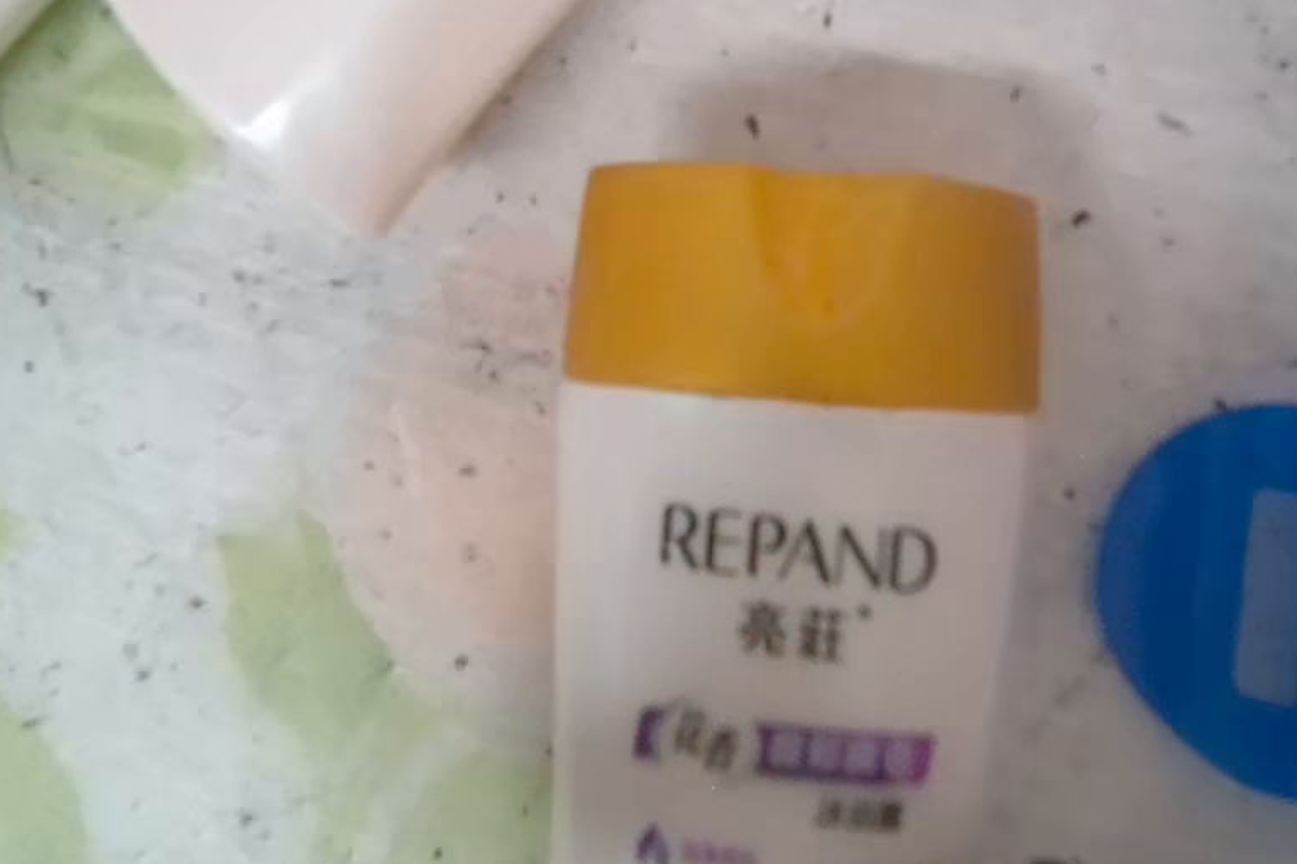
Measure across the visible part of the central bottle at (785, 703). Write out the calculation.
True size ≈ 3.9 cm
Opposite edges: (553, 697), (994, 710)
Size in pixels = √((994 − 553)² + (710 − 697)²) = 441 px
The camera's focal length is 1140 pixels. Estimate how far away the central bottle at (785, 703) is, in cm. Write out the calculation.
Depth = focal length × true size ÷ size in pixels = 1140 × 3.9 ÷ 441 = 10.1 cm
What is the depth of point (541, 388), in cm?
12.2
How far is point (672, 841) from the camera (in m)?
0.10
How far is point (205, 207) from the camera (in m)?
0.13
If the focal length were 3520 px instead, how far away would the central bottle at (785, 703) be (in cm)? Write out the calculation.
Depth = focal length × true size ÷ size in pixels = 3520 × 3.9 ÷ 441 = 31.1 cm
